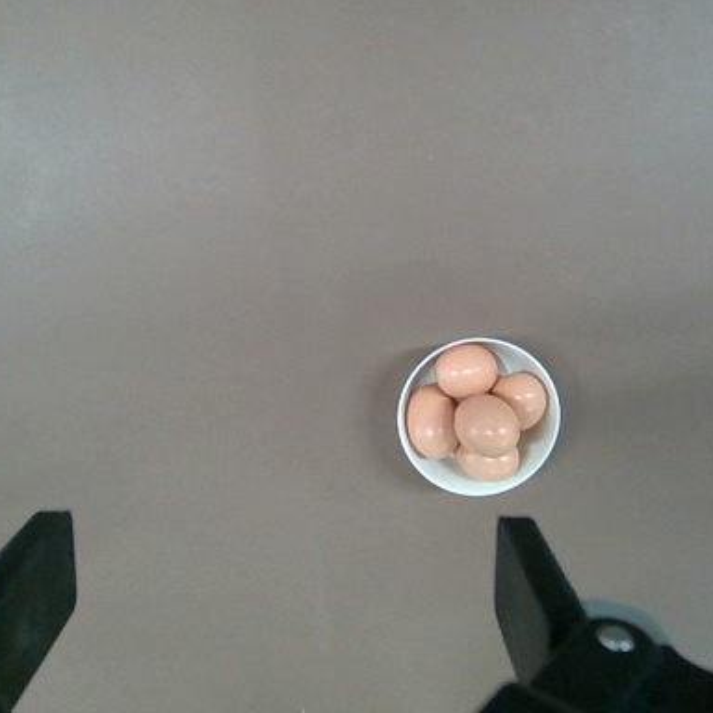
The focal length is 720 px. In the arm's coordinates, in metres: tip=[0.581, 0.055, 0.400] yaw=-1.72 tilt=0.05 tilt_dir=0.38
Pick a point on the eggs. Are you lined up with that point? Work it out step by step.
Eggs: at (489, 422)
Where the gripper would land: (332, 307)
Gap right in the image ≈ 0.109 m
Gap up in the image ≈ -0.072 m
Image right, in the arm's axes = (cos(yaw), sin(yaw)) = (cos(-1.72), sin(-1.72)) = (-0.149, -0.989)
Image up, in the arm's axes = (-sin(yaw), cos(yaw)) = (0.989, -0.149)
Move = gap right × image right + gap up × image up = 0.109 × (-0.149, -0.989) + (-0.072) × (0.989, -0.149) = (-0.087, -0.097) m
Target = tip + move = (0.581, 0.055) + (-0.087, -0.097) = (0.494, -0.042) m
Distance to move = √((-0.087)² + (-0.097)²) = 0.130 m
Lined up (within 0.02 m)? 0.130 ≥ 0.02, so no
